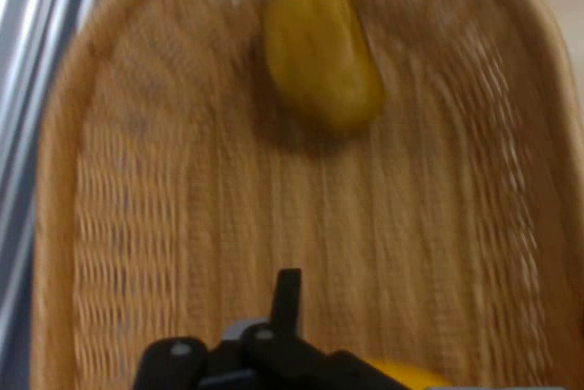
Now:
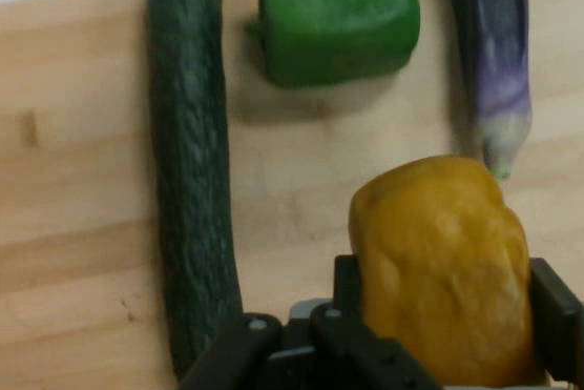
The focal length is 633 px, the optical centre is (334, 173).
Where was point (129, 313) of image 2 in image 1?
out of view
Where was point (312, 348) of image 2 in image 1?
moved
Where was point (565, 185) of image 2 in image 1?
out of view
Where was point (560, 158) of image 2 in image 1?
out of view
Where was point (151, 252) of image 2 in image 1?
out of view
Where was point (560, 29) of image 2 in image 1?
out of view
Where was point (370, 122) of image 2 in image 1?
out of view
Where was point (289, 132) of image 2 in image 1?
out of view
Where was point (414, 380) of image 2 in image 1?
on the gripper
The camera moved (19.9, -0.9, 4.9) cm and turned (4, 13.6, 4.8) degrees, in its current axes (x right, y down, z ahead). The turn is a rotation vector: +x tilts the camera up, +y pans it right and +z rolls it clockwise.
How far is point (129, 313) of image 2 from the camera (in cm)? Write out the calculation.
Same point in image 1: out of view, so can't triangulate
Depth ≈ 30.3 cm
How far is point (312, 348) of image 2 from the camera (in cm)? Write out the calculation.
Same point in image 1: it moved, so can't triangulate
Depth ≈ 13.1 cm
